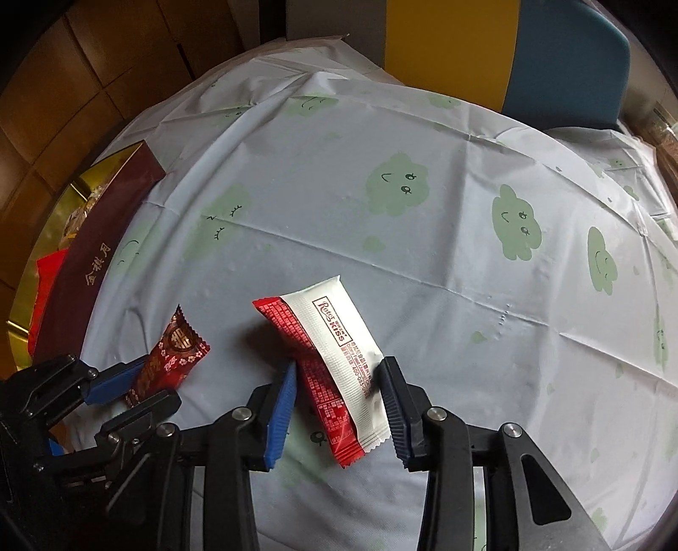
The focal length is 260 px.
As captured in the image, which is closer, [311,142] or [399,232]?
[399,232]

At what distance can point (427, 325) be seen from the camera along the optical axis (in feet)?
0.427

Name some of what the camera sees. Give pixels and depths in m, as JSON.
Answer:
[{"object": "red-and-white wafer packet", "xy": [329, 365], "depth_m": 0.108}, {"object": "table", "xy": [424, 263], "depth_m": 0.144}]

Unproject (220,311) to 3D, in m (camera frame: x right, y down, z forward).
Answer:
(-0.069, 0.009, 0.143)

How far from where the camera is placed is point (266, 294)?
0.473 ft

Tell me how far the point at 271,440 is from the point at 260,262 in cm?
10.9

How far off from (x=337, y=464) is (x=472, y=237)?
15.2 cm

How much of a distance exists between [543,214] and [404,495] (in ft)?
0.700

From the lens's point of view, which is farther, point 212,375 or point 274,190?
point 274,190

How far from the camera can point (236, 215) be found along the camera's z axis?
0.557 ft

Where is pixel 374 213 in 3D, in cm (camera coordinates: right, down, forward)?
(2.4, -5.3, 16.0)

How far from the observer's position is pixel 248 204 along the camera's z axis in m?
0.173

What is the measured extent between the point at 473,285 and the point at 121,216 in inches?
11.56

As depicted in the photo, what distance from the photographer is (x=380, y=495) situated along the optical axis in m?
0.098

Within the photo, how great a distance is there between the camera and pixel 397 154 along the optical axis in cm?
18.1

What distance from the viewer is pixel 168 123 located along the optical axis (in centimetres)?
29.0

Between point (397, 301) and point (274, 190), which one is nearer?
point (397, 301)

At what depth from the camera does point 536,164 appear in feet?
0.551
